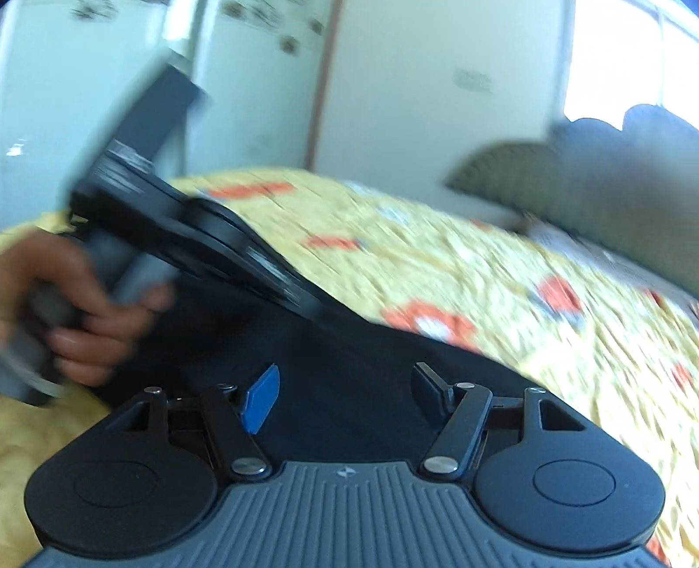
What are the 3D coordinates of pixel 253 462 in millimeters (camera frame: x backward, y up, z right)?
(-56, -35, -19)

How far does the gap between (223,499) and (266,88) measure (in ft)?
5.60

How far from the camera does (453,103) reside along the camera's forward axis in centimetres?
138.1

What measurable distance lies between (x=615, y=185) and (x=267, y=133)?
1741 millimetres

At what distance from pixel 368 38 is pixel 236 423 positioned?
6.303 ft

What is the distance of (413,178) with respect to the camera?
1.62 meters

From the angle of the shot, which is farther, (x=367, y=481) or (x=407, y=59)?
(x=407, y=59)

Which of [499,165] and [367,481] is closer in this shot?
[367,481]

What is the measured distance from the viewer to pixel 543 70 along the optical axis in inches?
43.42

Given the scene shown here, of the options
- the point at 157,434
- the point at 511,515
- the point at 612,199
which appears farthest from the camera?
the point at 612,199

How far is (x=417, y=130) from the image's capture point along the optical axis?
1.52 m

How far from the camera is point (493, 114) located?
1312 millimetres

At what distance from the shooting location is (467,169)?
1478 mm

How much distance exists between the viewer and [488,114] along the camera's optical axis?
52.09 inches

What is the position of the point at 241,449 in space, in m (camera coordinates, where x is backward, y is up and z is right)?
(-0.061, -0.035, -0.023)

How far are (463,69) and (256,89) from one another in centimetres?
100.6

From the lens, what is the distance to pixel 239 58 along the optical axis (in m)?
1.14

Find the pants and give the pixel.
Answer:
[349,415]
